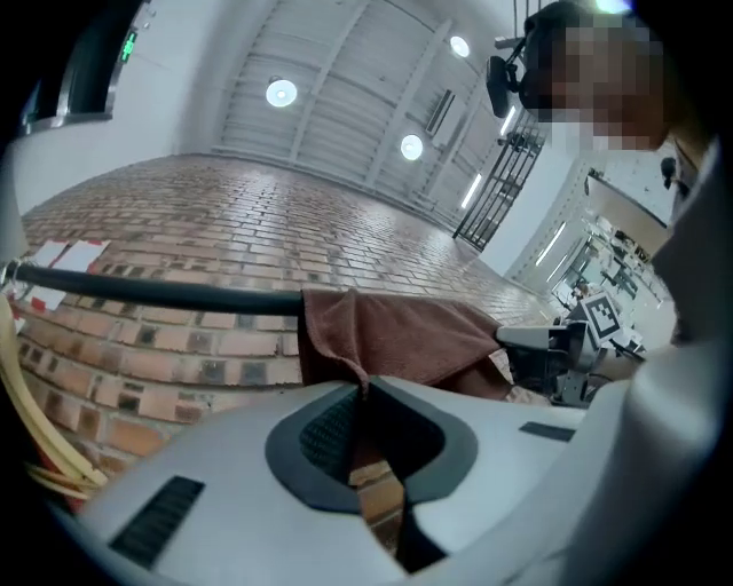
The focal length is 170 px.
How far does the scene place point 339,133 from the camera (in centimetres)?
311.0

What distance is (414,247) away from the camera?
1.361 m

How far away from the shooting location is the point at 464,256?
2.264m

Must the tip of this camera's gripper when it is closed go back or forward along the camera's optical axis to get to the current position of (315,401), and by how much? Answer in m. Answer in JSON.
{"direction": "back", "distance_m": 0.034}

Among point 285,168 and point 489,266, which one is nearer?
point 285,168

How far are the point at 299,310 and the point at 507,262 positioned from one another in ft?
12.312

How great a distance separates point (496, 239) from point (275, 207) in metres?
3.716

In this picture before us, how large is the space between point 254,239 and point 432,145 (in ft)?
18.111

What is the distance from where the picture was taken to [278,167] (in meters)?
2.503

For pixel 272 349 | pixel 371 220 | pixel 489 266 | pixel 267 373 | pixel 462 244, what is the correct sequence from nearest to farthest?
pixel 267 373 → pixel 272 349 → pixel 371 220 → pixel 489 266 → pixel 462 244

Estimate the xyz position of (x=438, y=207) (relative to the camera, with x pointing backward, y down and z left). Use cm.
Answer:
(-510.8, -268.8, -234.1)

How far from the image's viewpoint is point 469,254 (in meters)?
2.742

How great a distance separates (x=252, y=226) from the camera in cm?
63.1

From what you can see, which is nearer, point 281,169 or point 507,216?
point 281,169

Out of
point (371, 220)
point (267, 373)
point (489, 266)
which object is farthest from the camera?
point (489, 266)

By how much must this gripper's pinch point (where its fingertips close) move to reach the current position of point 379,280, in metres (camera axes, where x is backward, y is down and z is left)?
(-0.584, -0.090, -0.046)

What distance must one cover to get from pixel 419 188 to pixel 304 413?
225.17 inches

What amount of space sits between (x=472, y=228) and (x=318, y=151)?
395.2 cm

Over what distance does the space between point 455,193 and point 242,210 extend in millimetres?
6050

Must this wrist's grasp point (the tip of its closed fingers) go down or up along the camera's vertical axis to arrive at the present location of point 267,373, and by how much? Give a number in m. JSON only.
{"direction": "down", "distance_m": 0.097}

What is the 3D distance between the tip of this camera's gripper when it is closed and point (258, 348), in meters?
0.292

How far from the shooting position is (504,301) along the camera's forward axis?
142.1 centimetres

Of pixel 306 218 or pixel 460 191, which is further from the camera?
pixel 460 191

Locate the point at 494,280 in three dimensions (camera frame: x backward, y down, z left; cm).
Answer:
(-200.0, -12.0, -170.0)

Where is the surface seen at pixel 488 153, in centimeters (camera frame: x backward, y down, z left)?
(-405.8, -443.6, -397.2)

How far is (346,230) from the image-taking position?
40.02 inches

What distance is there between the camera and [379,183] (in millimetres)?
4191
